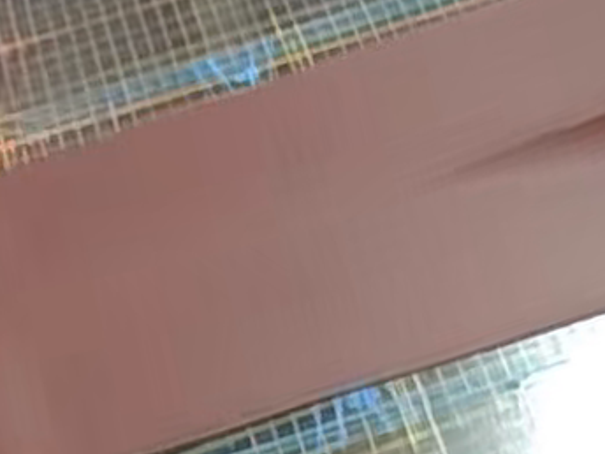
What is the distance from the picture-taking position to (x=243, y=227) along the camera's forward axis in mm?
629

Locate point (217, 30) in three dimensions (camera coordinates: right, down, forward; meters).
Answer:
(-0.046, -0.109, 0.714)

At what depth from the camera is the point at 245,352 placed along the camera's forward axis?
59.4 centimetres

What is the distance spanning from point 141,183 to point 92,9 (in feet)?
0.410

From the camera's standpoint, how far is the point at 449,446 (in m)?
0.550

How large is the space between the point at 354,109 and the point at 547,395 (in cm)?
18.8

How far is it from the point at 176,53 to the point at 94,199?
10.4 cm

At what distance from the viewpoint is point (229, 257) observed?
622mm

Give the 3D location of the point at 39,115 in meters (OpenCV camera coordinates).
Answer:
(-0.137, -0.059, 0.691)

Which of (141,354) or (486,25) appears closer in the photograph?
(141,354)

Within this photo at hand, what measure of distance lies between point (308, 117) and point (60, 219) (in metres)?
0.134

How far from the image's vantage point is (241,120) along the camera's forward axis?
670 millimetres

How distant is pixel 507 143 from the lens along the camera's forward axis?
2.071 feet

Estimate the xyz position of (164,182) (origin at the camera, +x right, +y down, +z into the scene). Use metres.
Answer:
(-0.069, -0.023, 0.654)

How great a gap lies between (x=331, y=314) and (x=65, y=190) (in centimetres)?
15.6

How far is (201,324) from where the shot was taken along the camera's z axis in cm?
61.0

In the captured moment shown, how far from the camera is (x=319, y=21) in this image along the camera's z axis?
700 millimetres

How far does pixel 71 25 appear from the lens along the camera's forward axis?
28.31 inches

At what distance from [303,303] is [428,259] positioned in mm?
63
